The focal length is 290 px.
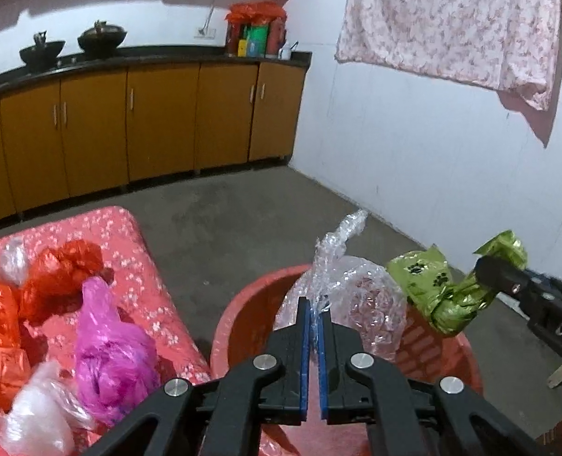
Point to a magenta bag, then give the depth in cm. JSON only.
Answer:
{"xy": [111, 349], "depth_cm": 16.1}

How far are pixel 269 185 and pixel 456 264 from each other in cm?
116.7

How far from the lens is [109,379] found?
143mm

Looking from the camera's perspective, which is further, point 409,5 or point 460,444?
point 409,5

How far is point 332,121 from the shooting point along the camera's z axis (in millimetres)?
1653

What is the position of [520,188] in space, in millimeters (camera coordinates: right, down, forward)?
(954, -168, 852)

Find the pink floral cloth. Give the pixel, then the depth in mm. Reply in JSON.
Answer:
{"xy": [139, 266], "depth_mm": 317}

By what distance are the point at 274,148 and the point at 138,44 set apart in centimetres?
125.6

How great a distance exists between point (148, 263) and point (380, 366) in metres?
0.323

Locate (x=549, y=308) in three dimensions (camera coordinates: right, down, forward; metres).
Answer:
(0.110, 0.034, 0.077)

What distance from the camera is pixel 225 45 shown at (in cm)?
180.1

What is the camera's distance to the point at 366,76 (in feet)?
4.461

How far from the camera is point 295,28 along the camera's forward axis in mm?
1714

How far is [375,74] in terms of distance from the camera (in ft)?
4.309

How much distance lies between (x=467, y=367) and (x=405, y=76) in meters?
1.363

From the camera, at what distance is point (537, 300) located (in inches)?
3.44

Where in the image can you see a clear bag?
(36, 424)

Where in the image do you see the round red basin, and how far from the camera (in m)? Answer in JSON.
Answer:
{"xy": [246, 331], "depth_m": 0.289}

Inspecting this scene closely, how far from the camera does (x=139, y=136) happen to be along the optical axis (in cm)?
137.1

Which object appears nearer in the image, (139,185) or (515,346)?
(515,346)

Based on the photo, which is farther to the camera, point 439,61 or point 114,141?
point 114,141
